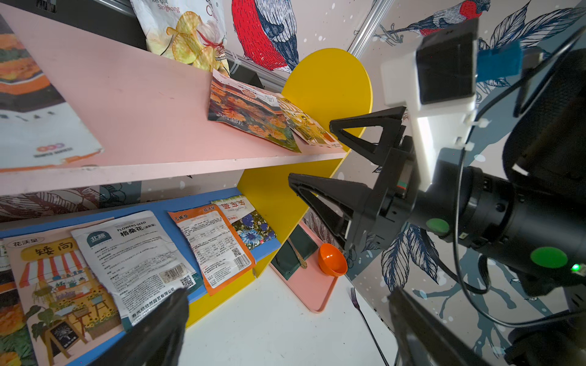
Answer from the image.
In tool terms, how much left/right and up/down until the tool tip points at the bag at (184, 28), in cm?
15.5 left and 13.6 up
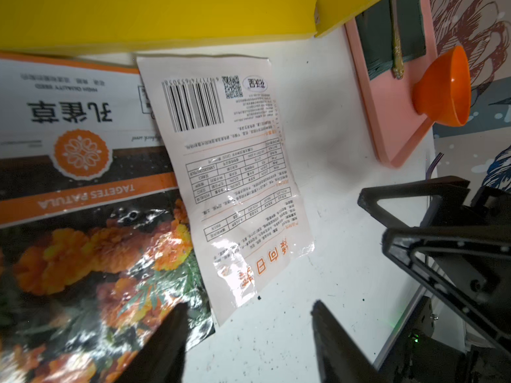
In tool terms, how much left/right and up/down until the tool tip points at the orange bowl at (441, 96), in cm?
28.4 right and 5.0 up
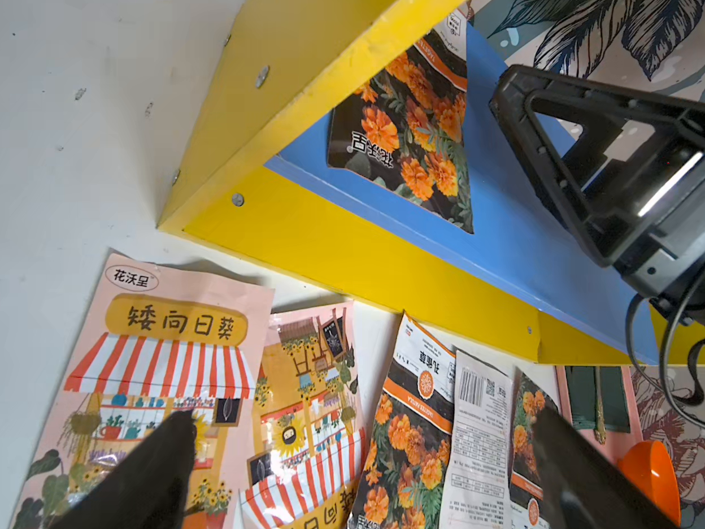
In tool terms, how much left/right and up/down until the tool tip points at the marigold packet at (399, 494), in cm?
2.9 right and 25.8 down
